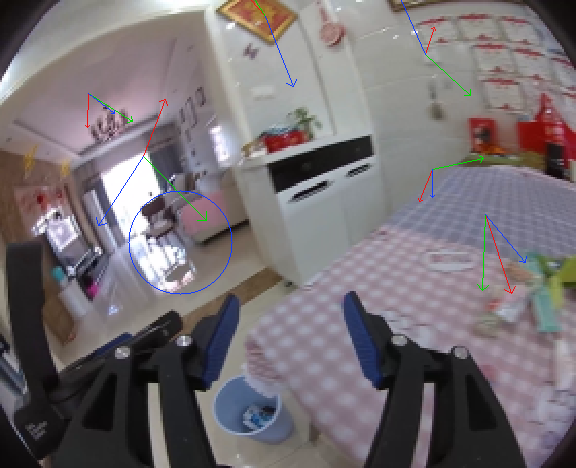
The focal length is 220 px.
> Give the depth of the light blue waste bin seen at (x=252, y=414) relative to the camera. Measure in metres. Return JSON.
{"estimate_m": 0.666}
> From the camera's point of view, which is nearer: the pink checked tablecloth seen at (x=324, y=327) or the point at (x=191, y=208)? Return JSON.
{"estimate": "pink checked tablecloth seen at (x=324, y=327)"}
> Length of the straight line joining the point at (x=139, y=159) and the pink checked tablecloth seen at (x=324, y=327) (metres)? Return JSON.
{"estimate_m": 6.074}
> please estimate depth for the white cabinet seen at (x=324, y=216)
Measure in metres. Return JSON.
{"estimate_m": 1.248}
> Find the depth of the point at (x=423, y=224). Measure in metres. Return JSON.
{"estimate_m": 0.370}
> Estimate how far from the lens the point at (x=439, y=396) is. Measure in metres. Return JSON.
{"estimate_m": 0.052}
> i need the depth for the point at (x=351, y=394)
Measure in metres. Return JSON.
{"estimate_m": 0.156}
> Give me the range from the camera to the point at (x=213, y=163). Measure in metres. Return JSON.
{"estimate_m": 3.523}
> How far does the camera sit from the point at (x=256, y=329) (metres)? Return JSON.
{"estimate_m": 0.260}
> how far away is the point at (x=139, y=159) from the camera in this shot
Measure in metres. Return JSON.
{"estimate_m": 4.395}
